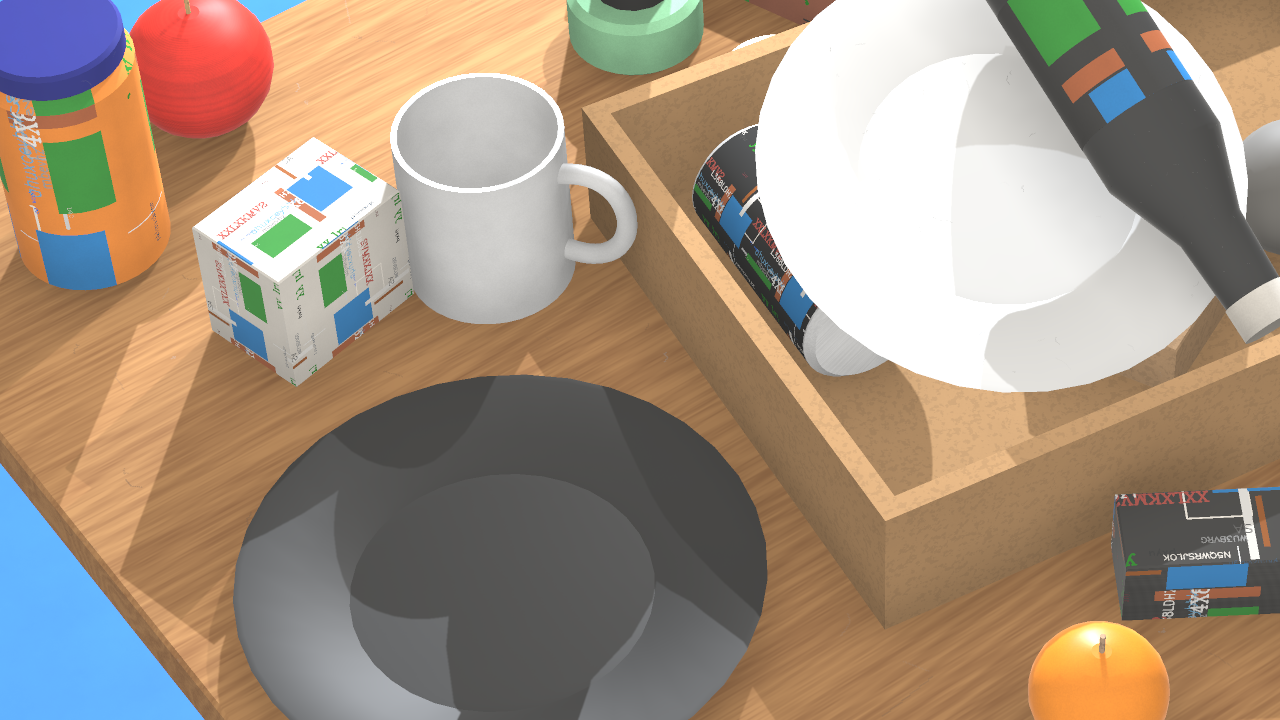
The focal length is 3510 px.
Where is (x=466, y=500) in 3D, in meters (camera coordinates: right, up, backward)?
(-0.080, -0.065, -1.630)

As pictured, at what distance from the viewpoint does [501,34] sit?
185.5 centimetres

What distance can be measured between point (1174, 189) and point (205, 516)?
47.2cm

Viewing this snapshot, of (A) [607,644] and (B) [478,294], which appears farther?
(B) [478,294]

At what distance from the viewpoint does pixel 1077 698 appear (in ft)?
4.857

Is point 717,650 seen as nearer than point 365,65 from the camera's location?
Yes

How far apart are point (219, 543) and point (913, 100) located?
38.7 cm

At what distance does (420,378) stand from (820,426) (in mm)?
230

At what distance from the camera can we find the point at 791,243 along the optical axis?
162.0cm

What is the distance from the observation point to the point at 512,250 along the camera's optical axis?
1.678 meters

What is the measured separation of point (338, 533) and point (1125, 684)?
1.223 ft

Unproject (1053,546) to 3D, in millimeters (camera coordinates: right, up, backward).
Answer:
(187, -84, -1590)

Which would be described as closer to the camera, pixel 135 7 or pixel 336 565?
pixel 336 565

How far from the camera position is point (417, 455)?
1642 millimetres

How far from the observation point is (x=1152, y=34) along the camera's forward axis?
5.298ft

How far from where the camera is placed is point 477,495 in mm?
1632

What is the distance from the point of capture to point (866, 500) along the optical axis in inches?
60.21
